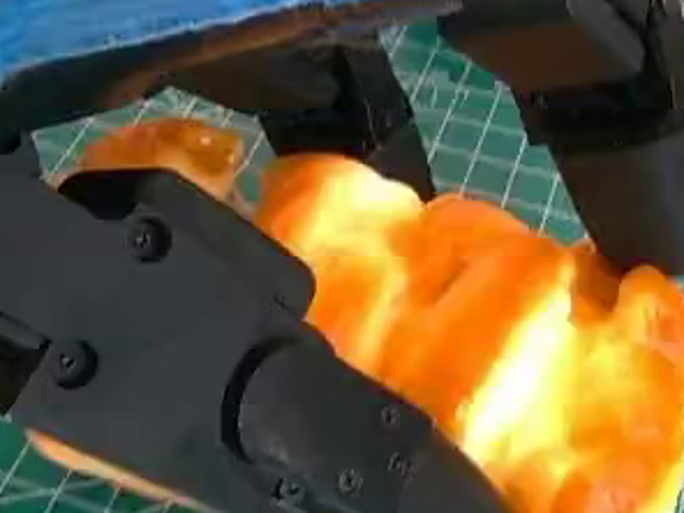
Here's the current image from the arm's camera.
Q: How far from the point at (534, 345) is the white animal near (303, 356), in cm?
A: I don't see any white animal in this image.
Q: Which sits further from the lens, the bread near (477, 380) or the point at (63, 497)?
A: the point at (63, 497)
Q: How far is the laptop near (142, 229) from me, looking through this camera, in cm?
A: I'd need a view that shows the laptop, and this one doesn't.
